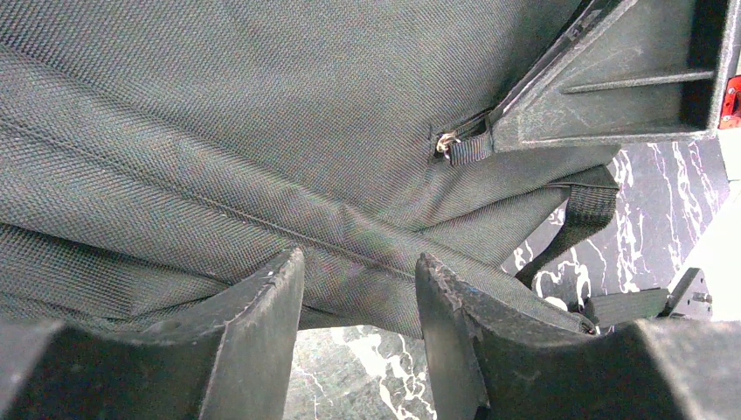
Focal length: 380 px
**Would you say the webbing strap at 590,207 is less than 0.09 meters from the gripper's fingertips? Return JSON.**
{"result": false}

